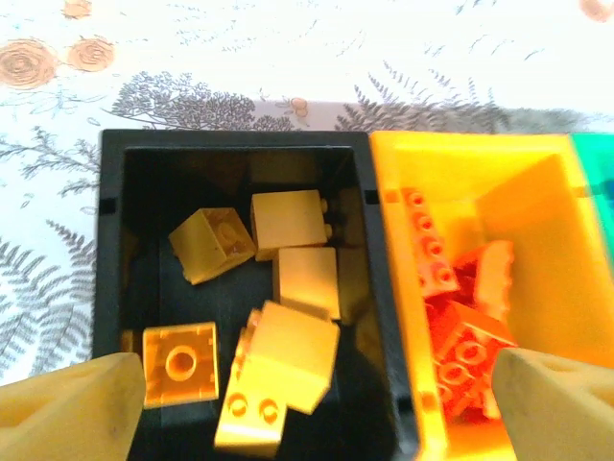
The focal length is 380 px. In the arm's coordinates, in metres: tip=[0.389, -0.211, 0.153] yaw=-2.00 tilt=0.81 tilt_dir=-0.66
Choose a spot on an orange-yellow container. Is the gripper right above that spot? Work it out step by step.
Orange-yellow container: at (566, 250)
Going straight down, the gripper lands at: (276, 365)
Offset right in the picture ≈ 0.159 m
Offset up in the picture ≈ 0.058 m
Picture right, in the arm's axes = (cos(yaw), sin(yaw)) = (cos(-2.00), sin(-2.00)) = (-0.416, -0.909)
Picture up, in the arm's axes = (-sin(yaw), cos(yaw)) = (0.909, -0.416)
Move = offset right × picture right + offset up × picture up = 0.159 × (-0.416, -0.909) + 0.058 × (0.909, -0.416) = (-0.013, -0.169) m
New position = tip + move = (0.389, -0.211) + (-0.013, -0.169) = (0.376, -0.380) m
Distance to move = √((-0.013)² + (-0.169)²) = 0.169 m
Lined up (within 0.02 m)? 0.169 ≥ 0.02, so no
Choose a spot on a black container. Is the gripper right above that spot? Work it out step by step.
Black container: at (109, 240)
Going straight down, the gripper lands at: (276, 365)
Offset right in the picture ≈ -0.069 m
Offset up in the picture ≈ 0.047 m
Picture right, in the arm's axes = (cos(yaw), sin(yaw)) = (cos(-2.00), sin(-2.00)) = (-0.416, -0.909)
Picture up, in the arm's axes = (-sin(yaw), cos(yaw)) = (0.909, -0.416)
Move = offset right × picture right + offset up × picture up = -0.069 × (-0.416, -0.909) + 0.047 × (0.909, -0.416) = (0.071, 0.043) m
New position = tip + move = (0.389, -0.211) + (0.071, 0.043) = (0.460, -0.168) m
Distance to move = √(0.071² + 0.043²) = 0.083 m
Lined up (within 0.02 m)? 0.083 ≥ 0.02, so no
